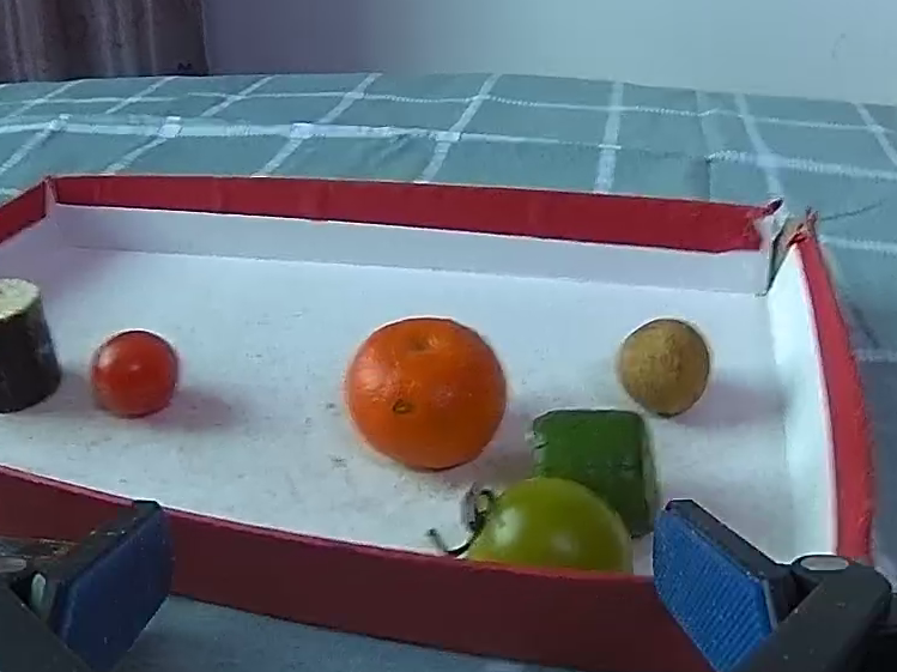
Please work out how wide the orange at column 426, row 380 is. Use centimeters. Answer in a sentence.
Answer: In reality, the orange at column 426, row 380 is 4.4 cm wide.
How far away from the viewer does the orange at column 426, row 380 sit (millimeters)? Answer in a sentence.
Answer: The estimated depth of the orange at column 426, row 380 from the camera is 238 mm.
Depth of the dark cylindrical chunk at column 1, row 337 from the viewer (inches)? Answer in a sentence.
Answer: The distance between the lens and the dark cylindrical chunk at column 1, row 337 is 10.5 in.
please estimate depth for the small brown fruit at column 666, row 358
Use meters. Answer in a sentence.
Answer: The estimated depth of the small brown fruit at column 666, row 358 from the camera is 0.253 m.
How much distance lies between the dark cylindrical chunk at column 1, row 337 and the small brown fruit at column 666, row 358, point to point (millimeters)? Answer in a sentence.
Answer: The dark cylindrical chunk at column 1, row 337 and the small brown fruit at column 666, row 358 sit about 206 mm from each other.
